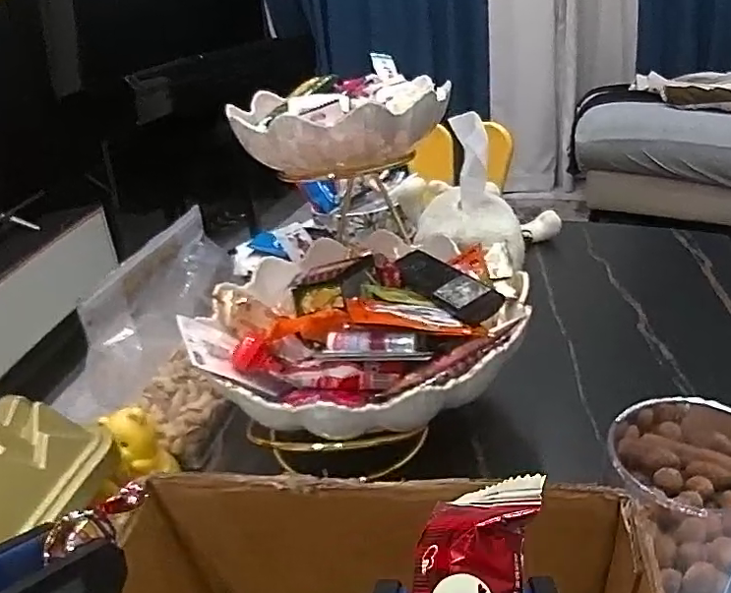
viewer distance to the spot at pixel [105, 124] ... 155.9 centimetres
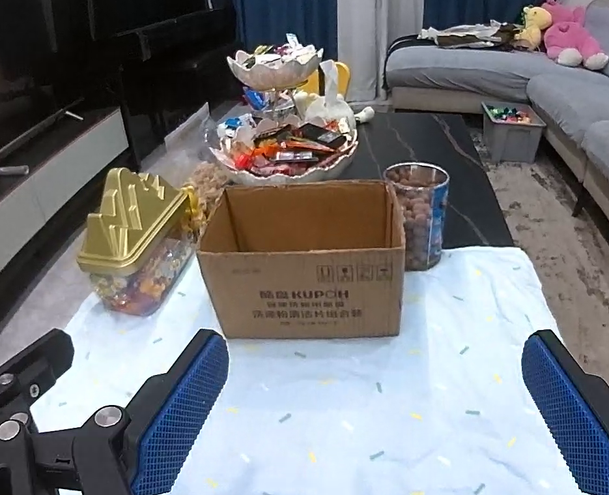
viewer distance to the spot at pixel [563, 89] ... 135.3 centimetres
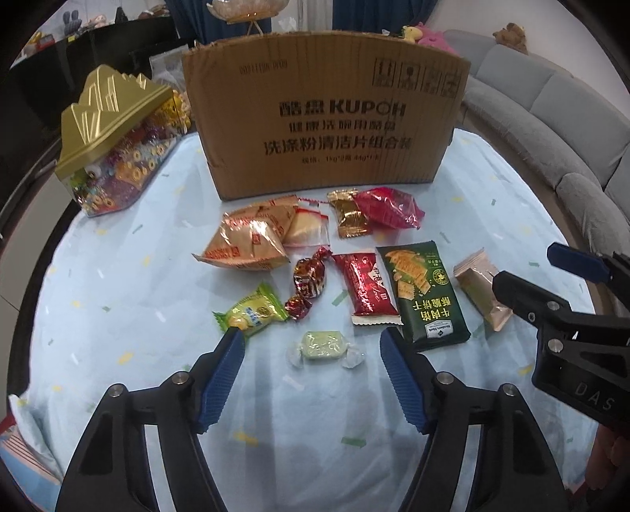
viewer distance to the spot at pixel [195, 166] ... 26.6 centimetres
